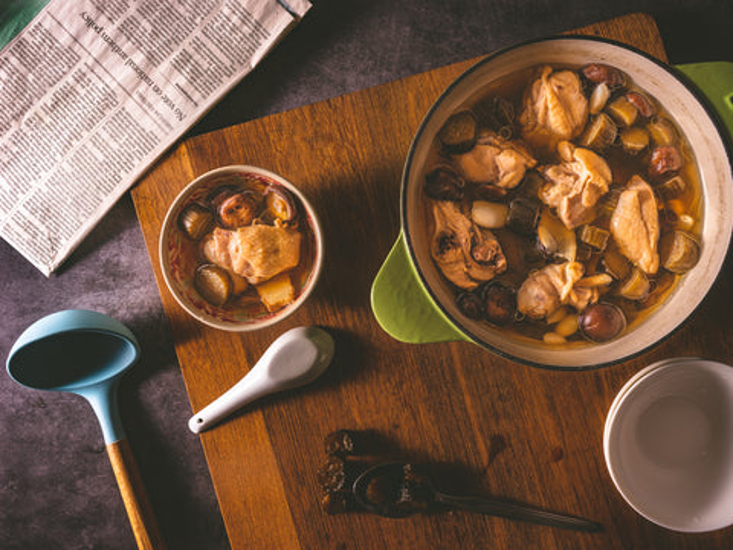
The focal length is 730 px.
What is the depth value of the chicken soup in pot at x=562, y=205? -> 53.4 centimetres
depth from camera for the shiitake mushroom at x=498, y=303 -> 54.2 centimetres
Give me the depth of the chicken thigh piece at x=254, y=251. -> 54.1 centimetres
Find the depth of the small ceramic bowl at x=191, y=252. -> 56.5 centimetres
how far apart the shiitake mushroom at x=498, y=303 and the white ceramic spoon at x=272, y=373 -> 18.4 centimetres
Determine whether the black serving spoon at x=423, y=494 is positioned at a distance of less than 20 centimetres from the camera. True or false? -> false
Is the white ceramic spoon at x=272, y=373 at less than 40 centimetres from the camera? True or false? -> false
